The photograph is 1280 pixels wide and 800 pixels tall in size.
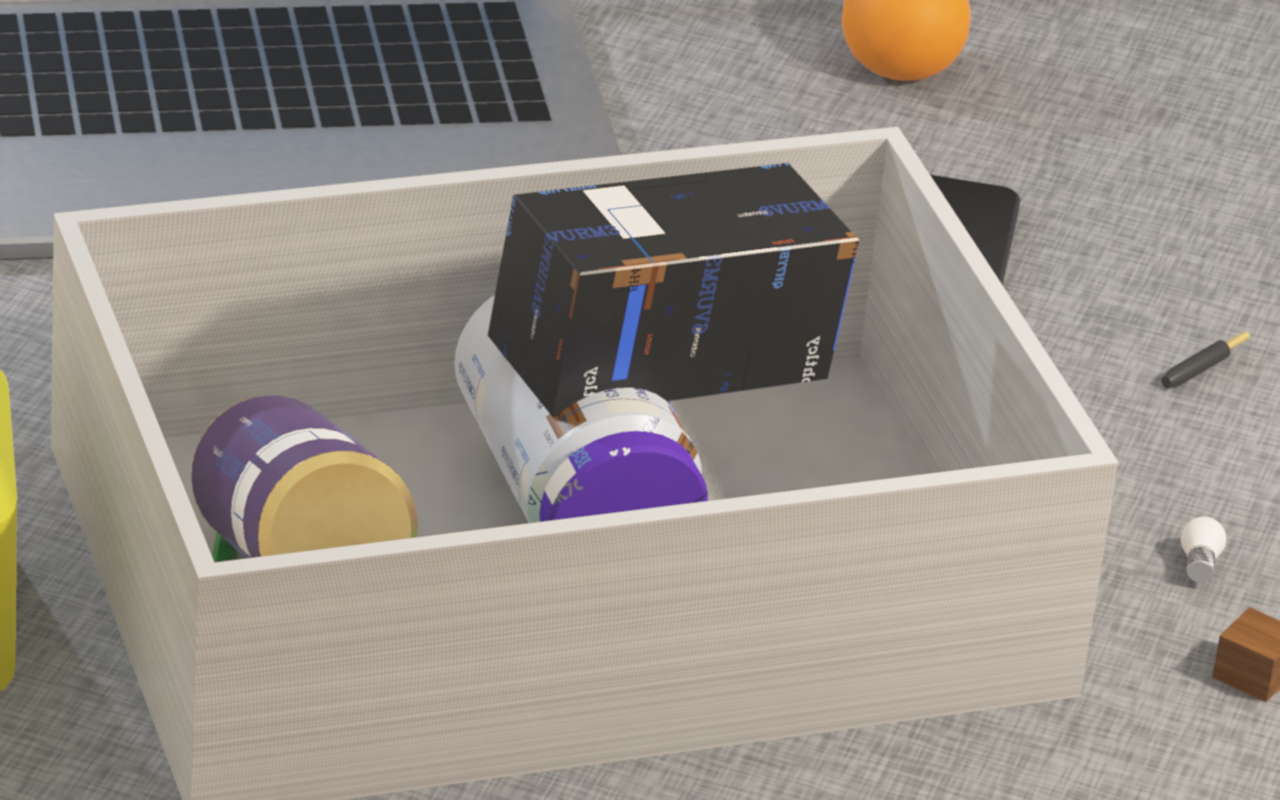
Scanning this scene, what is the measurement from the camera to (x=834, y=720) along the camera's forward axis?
2.06 m

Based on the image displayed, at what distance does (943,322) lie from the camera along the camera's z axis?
85.65 inches

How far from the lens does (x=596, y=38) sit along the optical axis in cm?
250.3

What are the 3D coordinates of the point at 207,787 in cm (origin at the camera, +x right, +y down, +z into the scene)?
(-17.0, 15.2, 197.6)

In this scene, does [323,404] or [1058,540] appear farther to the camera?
[323,404]

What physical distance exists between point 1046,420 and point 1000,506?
0.223ft

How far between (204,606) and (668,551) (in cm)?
18.7

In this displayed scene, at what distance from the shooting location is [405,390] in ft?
7.27

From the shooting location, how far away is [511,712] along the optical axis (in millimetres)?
2002

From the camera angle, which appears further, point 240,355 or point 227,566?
point 240,355

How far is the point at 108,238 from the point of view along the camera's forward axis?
2.12 meters

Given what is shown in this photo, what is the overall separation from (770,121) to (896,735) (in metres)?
0.48

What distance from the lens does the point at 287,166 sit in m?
2.36

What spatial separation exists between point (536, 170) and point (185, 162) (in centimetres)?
25.0

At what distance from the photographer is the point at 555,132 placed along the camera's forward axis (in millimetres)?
2404

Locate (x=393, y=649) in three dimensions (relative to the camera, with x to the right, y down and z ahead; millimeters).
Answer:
(-96, 98, 1964)

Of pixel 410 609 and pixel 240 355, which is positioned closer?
pixel 410 609

